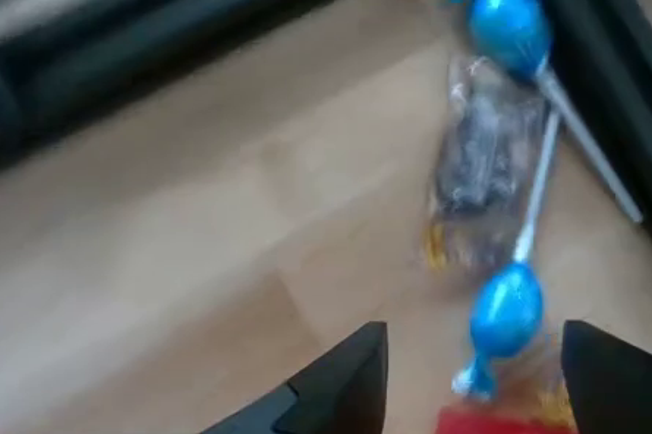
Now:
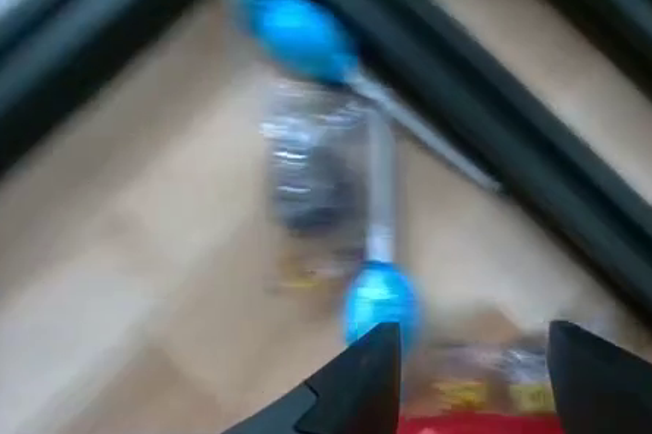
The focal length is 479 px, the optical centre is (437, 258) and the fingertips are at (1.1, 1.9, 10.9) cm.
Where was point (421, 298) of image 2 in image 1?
[542, 307]
